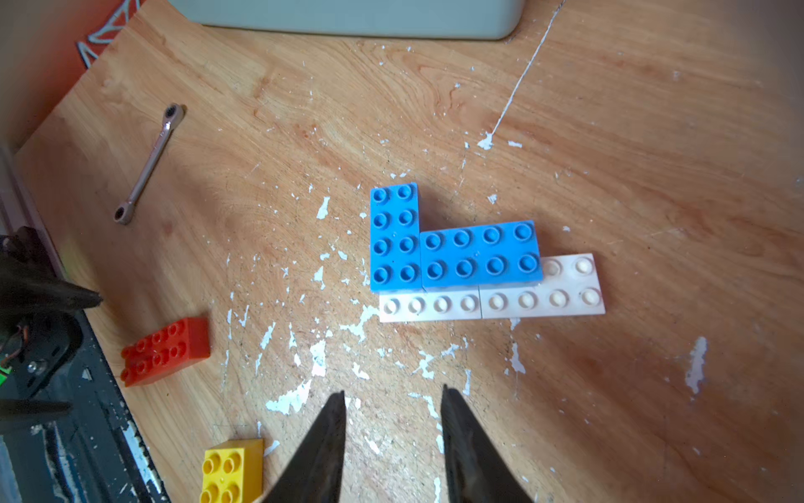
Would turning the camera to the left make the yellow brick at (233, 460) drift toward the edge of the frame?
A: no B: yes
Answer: A
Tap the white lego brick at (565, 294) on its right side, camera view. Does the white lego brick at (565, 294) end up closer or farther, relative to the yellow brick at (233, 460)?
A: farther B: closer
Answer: B
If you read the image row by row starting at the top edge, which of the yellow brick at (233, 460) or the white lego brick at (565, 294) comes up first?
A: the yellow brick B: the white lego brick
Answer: B
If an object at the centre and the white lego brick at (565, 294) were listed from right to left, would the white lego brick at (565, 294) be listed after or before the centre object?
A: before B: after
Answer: A
